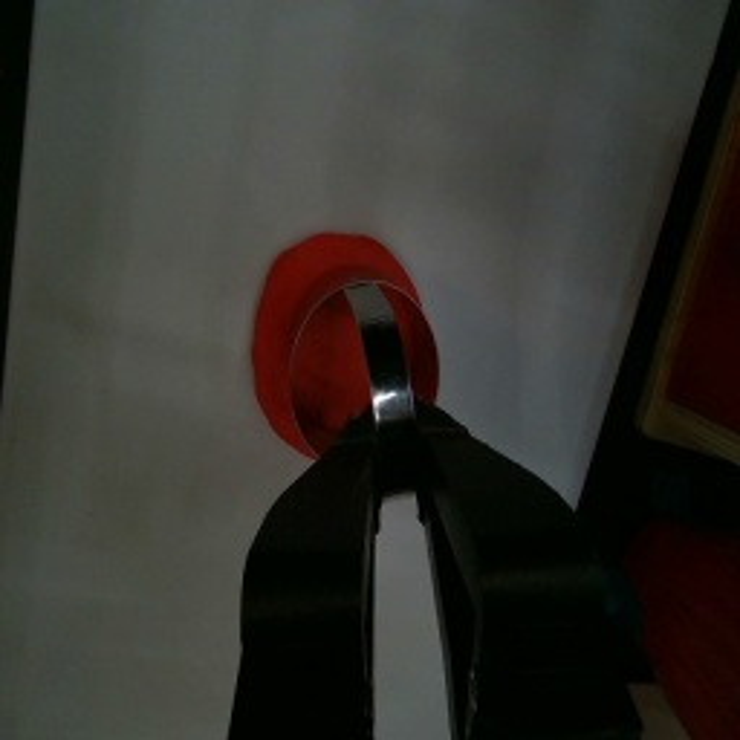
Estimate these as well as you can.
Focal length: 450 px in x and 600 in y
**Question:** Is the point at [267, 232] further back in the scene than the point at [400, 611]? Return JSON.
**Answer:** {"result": false}

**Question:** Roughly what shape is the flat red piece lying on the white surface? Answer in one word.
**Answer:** Round

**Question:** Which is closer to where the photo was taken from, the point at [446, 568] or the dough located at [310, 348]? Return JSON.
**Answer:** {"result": "point at [446, 568]"}

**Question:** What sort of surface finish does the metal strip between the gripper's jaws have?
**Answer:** Smooth and shiny

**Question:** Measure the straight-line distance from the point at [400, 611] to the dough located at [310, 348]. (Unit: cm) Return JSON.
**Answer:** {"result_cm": 12.6}

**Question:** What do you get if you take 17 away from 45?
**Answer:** Twenty-eight

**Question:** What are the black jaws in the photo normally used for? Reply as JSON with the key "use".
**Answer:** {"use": "gripping and holding objects"}

